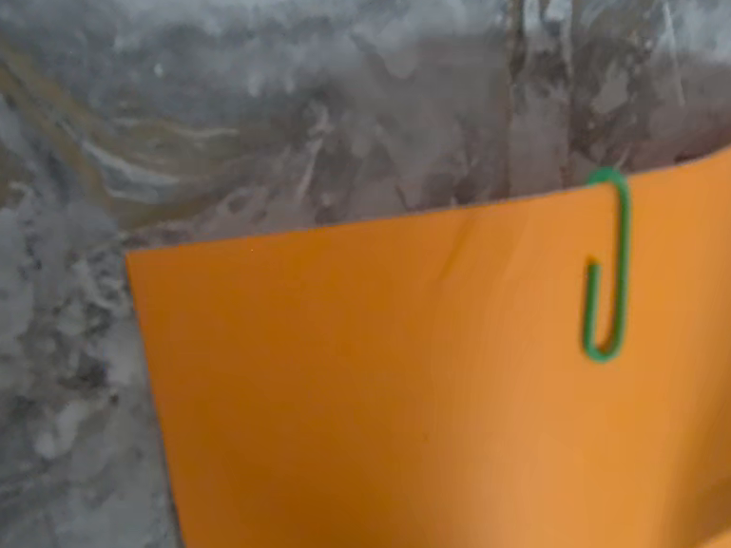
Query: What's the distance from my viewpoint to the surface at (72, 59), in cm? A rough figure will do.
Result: 7 centimetres
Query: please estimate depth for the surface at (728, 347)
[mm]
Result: 125 millimetres
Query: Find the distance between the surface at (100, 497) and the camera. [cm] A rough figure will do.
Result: 8 centimetres
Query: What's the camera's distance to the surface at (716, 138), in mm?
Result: 120 millimetres
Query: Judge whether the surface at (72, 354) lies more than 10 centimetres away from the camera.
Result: no
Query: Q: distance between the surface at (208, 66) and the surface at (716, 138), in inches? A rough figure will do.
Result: 4 inches
